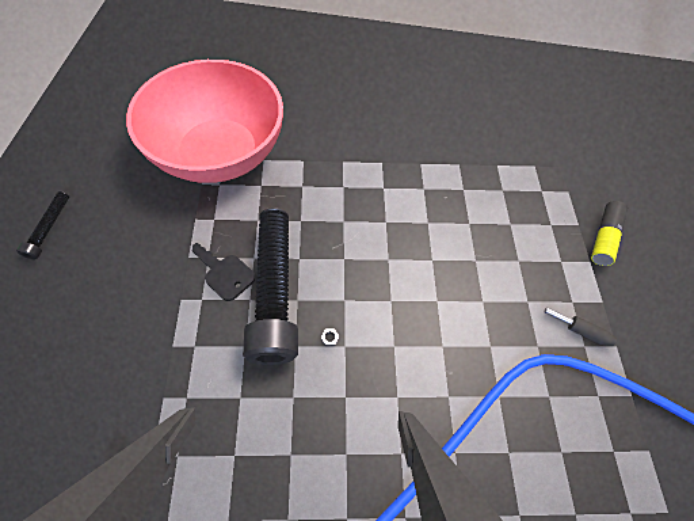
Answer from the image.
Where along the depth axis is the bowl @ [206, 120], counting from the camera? About 34.1 centimeters.
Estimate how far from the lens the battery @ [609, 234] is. About 29.9 centimeters.
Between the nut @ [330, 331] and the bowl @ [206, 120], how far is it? About 19.9 centimeters.
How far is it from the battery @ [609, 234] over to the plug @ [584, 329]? About 7.5 centimeters.
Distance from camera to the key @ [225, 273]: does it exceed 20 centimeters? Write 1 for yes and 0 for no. 1
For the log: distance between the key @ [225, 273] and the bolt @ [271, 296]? About 4.6 centimeters.
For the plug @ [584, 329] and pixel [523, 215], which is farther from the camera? Pixel [523, 215].
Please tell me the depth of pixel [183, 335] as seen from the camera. About 26.5 centimeters.
